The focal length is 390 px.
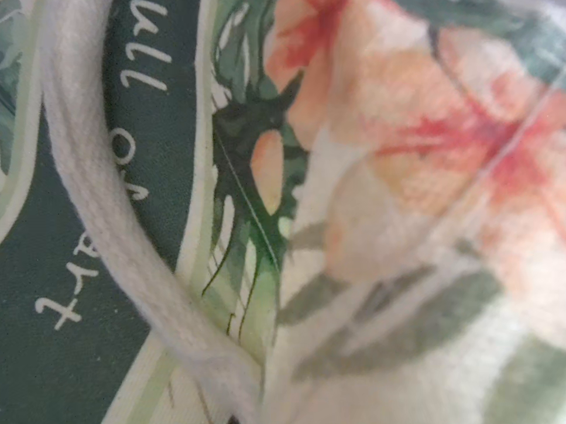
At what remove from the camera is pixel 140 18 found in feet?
0.444

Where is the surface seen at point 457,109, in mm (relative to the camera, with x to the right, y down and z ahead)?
(25, -14, 58)

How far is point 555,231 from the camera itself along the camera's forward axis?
0.054 m

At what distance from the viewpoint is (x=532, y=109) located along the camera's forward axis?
0.189 feet

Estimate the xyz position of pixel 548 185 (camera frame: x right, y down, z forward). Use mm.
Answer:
(36, -3, 55)

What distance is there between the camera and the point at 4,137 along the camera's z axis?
0.179 metres

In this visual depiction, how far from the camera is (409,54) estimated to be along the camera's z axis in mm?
61

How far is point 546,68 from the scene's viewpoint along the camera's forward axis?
6.0cm

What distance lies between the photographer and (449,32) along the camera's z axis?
6.2cm

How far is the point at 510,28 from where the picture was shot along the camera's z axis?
6.1cm

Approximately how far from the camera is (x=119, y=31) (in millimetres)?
138
